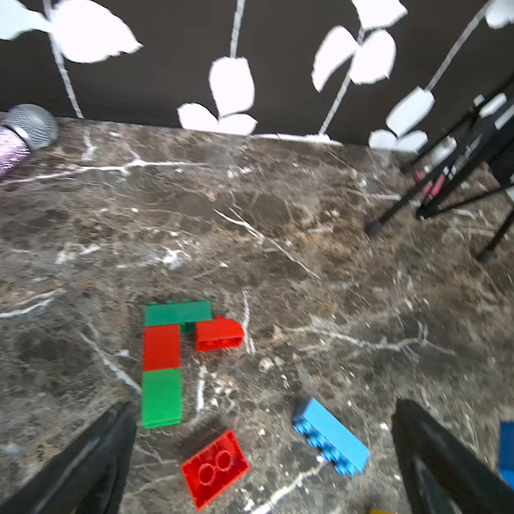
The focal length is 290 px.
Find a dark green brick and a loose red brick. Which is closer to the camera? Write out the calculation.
Dark green brick: pixel (177, 311), depth ~ 28.6 cm
Loose red brick: pixel (216, 467), depth ~ 23.7 cm
Depths: 23.7 < 28.6
Answer: loose red brick
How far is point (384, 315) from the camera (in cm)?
38.0
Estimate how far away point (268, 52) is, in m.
0.453
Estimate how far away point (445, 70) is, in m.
0.522
